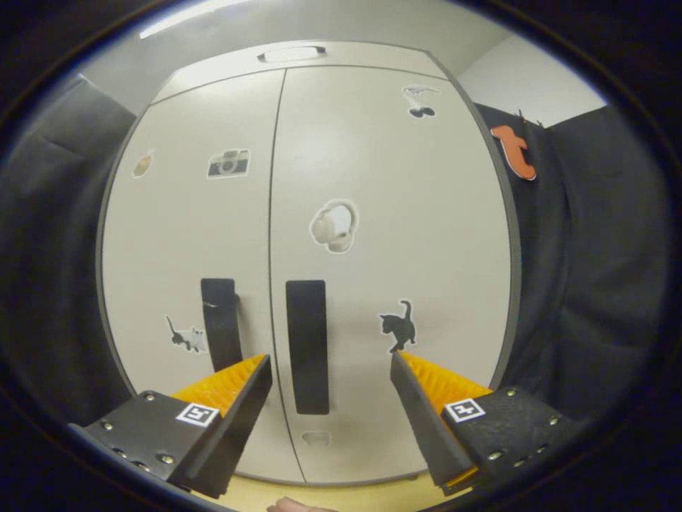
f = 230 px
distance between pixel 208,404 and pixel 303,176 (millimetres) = 219
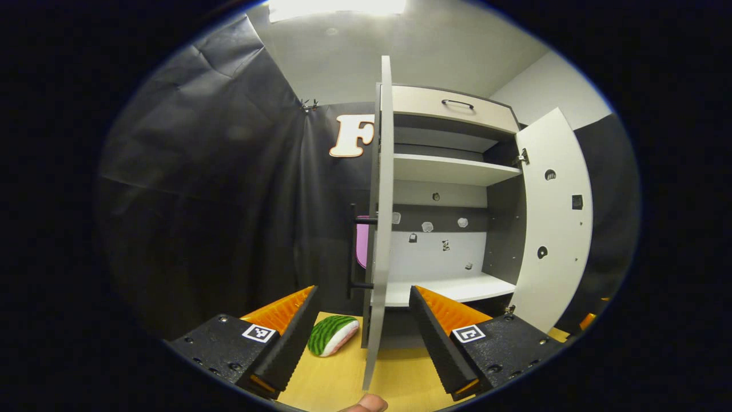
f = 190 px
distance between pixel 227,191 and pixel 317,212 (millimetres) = 418
